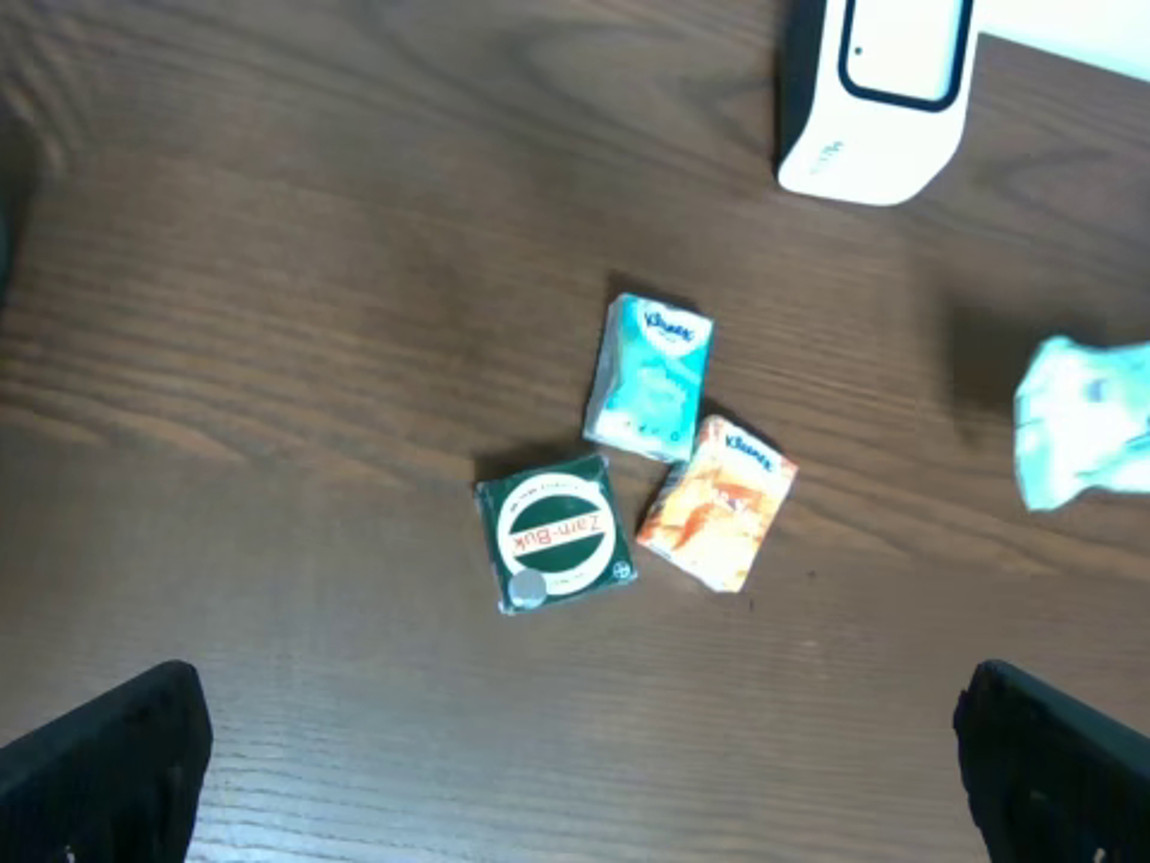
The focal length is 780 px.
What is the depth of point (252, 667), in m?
0.345
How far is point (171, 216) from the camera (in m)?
0.374
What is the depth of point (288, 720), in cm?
34.5
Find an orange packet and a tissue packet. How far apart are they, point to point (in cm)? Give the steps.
Orange packet: pixel (710, 516), depth ≈ 37.3 cm
Tissue packet: pixel (648, 391), depth ≈ 37.5 cm
Gap across the image ≈ 6.7 cm
Depth gap = 37.5 − 37.3 = 0.2 cm
Distance = √(gap across the image² + depth gap²) = √(6.7² + 0.2²) = 6.7 cm
